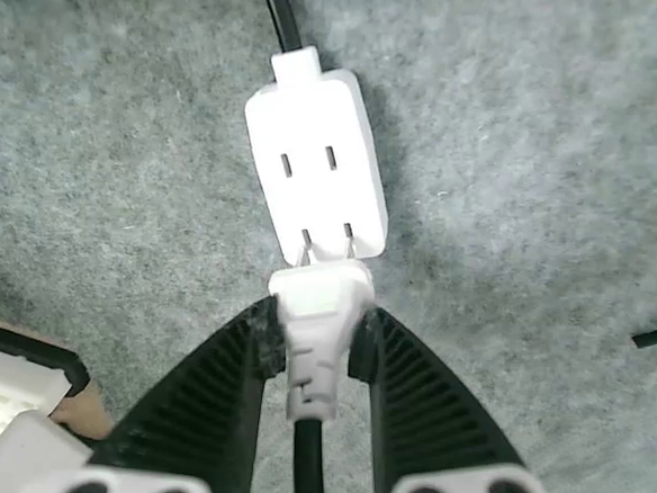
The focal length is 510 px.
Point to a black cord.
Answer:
(306, 464)

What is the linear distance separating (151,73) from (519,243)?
0.382ft

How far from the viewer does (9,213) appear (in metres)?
0.171

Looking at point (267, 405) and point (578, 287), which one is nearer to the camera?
point (578, 287)

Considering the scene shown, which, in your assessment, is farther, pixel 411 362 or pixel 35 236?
pixel 35 236

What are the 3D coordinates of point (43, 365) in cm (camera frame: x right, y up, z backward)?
(-11.0, -4.6, -20.1)

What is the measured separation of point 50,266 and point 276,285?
98 mm

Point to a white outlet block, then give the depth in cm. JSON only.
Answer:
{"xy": [316, 154], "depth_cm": 12.9}

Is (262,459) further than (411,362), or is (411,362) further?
(262,459)

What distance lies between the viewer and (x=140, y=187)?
160mm

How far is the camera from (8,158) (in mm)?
161

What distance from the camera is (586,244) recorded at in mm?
148

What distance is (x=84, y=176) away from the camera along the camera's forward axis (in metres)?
0.160

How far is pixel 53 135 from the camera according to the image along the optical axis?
0.155 meters

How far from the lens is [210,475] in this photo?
0.269 ft

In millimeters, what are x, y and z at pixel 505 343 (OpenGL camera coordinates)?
(60, -33, -171)

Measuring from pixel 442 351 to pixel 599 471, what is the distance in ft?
0.282

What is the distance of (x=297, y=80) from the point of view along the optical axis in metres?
0.124

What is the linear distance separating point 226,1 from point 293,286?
74 mm

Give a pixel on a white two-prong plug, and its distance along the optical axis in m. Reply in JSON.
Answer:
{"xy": [316, 297], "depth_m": 0.126}
